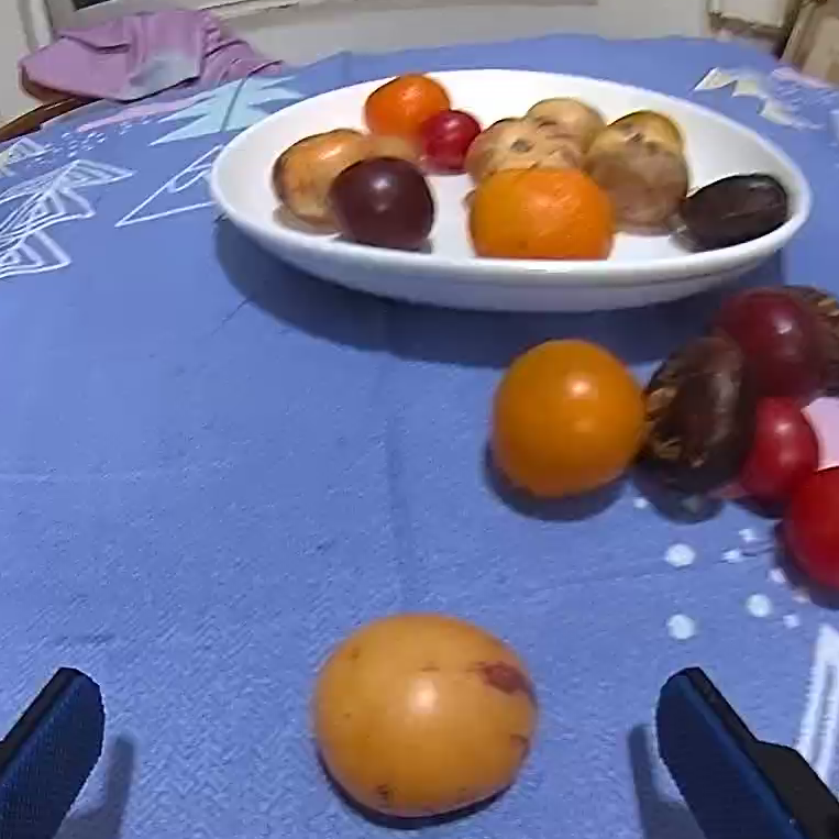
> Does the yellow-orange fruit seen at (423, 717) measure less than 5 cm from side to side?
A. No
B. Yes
B.
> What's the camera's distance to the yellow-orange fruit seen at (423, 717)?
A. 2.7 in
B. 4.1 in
B.
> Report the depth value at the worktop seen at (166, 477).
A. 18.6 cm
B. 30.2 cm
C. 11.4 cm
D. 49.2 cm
A.
